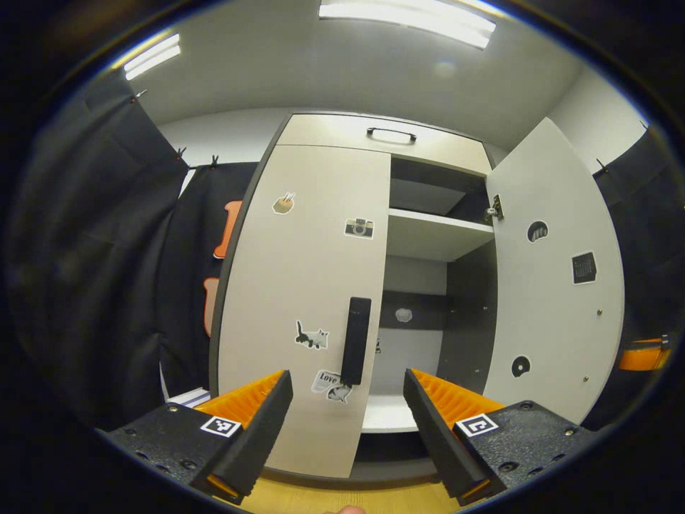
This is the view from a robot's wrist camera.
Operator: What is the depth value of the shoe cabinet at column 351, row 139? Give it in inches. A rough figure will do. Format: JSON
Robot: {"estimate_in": 18}
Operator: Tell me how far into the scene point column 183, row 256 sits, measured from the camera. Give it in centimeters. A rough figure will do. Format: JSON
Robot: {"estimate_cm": 88}
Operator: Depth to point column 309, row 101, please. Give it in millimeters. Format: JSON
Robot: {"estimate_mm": 1624}
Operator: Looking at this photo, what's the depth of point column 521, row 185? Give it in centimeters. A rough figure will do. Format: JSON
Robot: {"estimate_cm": 30}
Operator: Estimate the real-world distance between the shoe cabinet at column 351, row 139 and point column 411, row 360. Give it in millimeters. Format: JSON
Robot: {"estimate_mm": 693}
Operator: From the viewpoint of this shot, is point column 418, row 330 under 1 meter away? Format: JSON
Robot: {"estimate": true}
